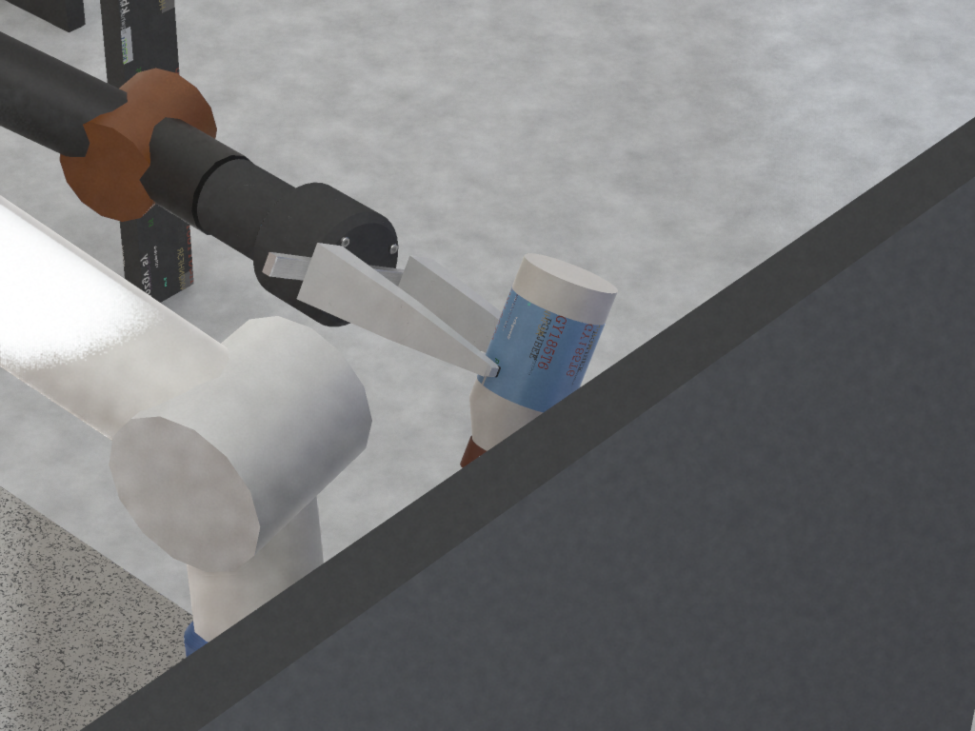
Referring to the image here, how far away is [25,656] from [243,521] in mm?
498

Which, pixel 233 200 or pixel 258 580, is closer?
pixel 258 580

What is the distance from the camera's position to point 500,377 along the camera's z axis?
1.052m

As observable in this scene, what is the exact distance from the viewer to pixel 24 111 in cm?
119.3

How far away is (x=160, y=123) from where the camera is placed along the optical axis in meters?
1.210

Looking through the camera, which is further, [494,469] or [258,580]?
[258,580]

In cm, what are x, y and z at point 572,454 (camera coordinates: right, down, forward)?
(2.3, 2.4, 64.3)

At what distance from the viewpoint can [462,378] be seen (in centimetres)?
289.0

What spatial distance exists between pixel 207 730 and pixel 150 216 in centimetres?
239.9

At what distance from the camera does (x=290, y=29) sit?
357.4 cm

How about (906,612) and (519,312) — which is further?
(519,312)

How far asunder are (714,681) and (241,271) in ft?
7.678

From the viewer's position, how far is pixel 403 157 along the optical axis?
3291 mm

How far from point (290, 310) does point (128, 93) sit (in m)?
1.777

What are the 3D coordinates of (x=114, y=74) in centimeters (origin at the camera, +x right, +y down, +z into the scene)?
(-43.0, -33.5, 280.0)

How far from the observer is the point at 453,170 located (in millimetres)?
3265

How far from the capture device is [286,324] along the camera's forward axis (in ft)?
2.927
